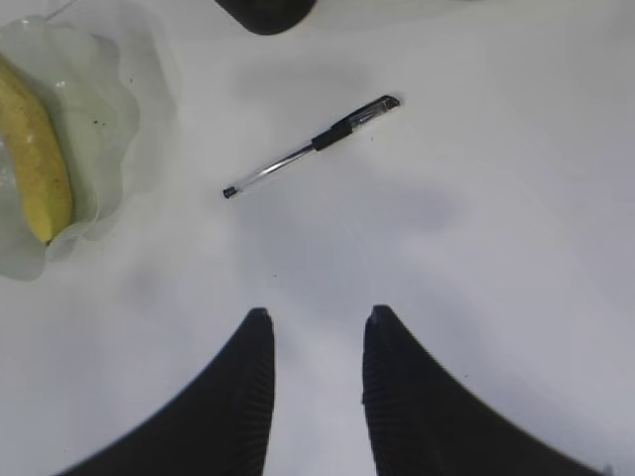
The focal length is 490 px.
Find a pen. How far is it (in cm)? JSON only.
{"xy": [378, 108], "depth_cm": 33.8}
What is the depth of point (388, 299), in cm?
33.3
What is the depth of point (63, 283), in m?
0.445
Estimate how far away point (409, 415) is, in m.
0.074
